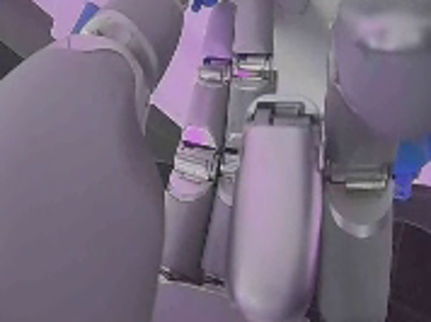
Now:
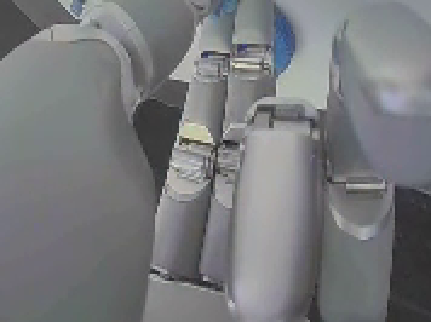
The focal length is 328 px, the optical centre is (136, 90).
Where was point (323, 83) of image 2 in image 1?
out of view
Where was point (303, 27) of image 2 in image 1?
out of view
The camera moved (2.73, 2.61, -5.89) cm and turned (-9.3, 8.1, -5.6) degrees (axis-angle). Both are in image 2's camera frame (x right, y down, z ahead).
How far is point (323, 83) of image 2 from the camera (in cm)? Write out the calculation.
Match in image 1: out of view, so can't triangulate
Depth by eye: about 18.2 cm
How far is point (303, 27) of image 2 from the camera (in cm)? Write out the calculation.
Match in image 1: out of view, so can't triangulate
Depth by eye: about 15.9 cm
